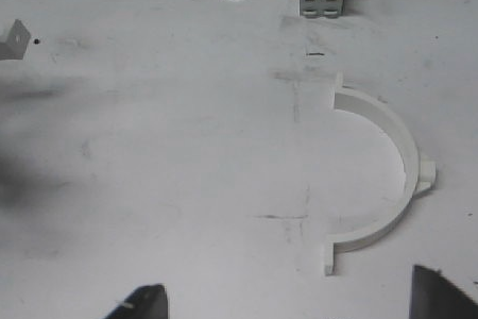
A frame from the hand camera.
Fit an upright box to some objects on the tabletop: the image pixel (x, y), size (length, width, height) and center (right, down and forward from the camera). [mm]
- white semicircular plastic part: [420, 170]; [145, 72, 20]; [99, 11, 358] mm

